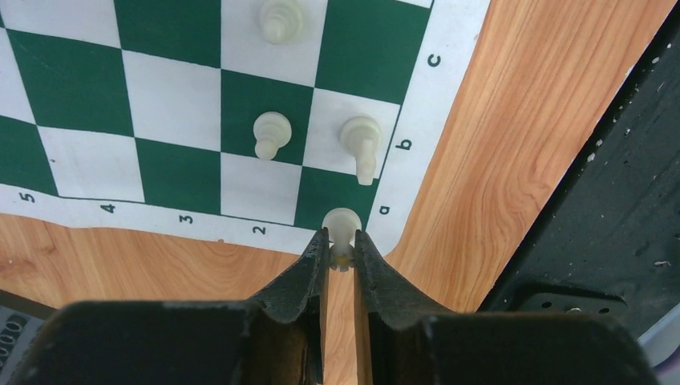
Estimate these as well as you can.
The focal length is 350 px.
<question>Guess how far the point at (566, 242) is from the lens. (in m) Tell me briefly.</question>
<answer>The point at (566, 242) has a depth from the camera of 0.194 m.</answer>
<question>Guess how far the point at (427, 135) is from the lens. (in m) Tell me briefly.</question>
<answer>The point at (427, 135) has a depth from the camera of 0.154 m.</answer>
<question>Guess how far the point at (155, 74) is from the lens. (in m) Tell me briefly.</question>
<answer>The point at (155, 74) has a depth from the camera of 0.136 m.</answer>
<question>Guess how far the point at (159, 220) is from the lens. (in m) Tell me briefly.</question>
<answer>The point at (159, 220) has a depth from the camera of 0.178 m.</answer>
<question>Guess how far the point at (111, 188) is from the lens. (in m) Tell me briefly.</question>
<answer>The point at (111, 188) has a depth from the camera of 0.165 m.</answer>
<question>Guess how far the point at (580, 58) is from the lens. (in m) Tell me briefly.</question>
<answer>The point at (580, 58) has a depth from the camera of 0.138 m.</answer>
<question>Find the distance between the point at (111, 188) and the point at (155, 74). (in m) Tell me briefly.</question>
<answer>The real-world distance between the point at (111, 188) and the point at (155, 74) is approximately 0.066 m.</answer>
